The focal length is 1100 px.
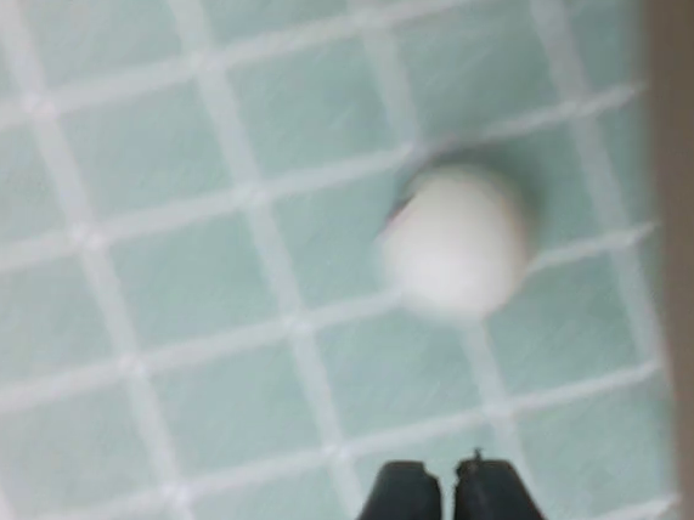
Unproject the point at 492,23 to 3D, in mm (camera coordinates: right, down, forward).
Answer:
(39, -63, 292)

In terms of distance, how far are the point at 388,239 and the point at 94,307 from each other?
0.083 m

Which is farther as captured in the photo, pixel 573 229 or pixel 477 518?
pixel 573 229

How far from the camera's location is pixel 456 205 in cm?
27.6

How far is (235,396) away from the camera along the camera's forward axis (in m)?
0.304

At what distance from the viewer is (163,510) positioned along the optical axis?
307 millimetres

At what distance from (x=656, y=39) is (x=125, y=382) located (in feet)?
0.566

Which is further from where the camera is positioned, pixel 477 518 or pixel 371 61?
pixel 371 61

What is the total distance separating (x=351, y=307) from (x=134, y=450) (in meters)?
0.071

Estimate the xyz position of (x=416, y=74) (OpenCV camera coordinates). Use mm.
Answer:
(19, -50, 294)

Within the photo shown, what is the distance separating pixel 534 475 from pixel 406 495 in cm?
20.6

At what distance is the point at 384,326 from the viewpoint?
0.300 m

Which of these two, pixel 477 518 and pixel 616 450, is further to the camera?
pixel 616 450

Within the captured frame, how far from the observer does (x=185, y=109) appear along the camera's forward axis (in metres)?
0.299

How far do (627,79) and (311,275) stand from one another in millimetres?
100

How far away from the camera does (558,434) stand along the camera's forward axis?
0.982 feet

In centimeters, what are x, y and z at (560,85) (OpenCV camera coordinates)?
(5.8, -4.7, 29.2)

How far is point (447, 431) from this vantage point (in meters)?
0.301

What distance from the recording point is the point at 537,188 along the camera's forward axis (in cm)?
29.5

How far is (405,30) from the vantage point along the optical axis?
11.57 inches

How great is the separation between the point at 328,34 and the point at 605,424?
130 millimetres
